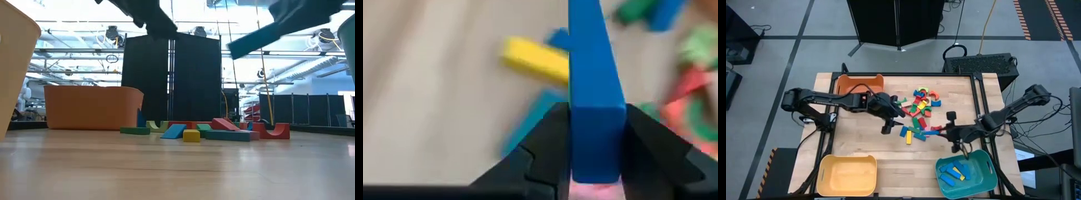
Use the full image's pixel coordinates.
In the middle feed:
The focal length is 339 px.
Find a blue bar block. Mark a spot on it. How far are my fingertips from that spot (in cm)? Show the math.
Where the fingertips would meet: at (594, 115), depth: about 10.9 cm
Blue bar block: at (591, 57), depth: about 11.2 cm
Ahead = object depth - fingertip depth = 11.2 - 10.9 = 0.3 cm
Right of the fingertips: about -0.1 cm
Down from the fingertips: about -1.9 cm
Total distance = sqrt(ahead^2 + right^2 + down^2) = sqrt(0.3^2 + (-0.1)^2 + (-1.9)^2) = 1.9 cm
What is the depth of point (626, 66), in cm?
37.0
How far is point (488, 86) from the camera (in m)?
0.298
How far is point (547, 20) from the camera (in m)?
0.363
